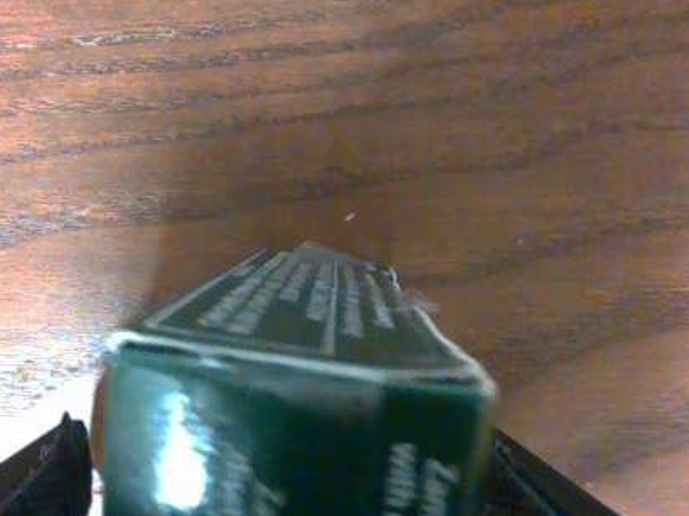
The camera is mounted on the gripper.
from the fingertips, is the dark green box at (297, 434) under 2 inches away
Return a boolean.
true
